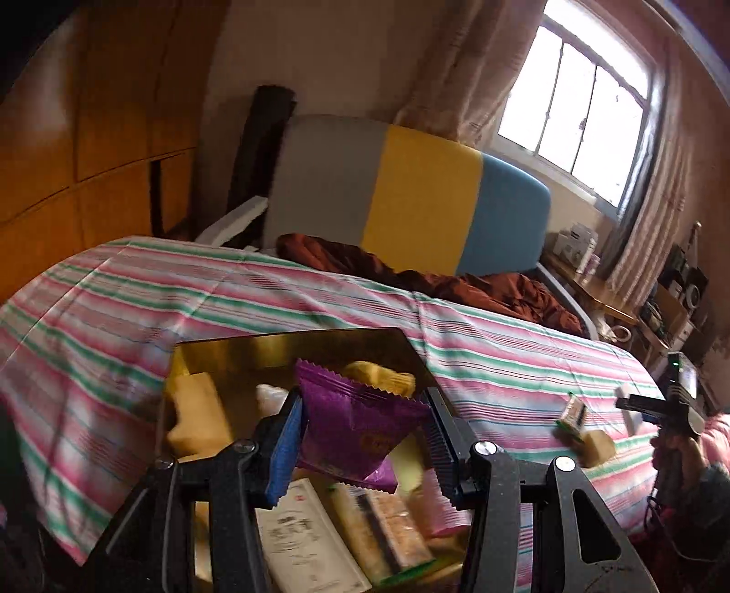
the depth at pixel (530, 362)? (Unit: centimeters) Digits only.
45.2

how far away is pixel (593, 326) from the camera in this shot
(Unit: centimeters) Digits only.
73.2

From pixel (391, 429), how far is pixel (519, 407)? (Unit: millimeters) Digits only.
348

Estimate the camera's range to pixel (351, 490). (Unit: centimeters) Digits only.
20.4

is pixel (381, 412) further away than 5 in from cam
No.

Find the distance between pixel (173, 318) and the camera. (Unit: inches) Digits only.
13.5

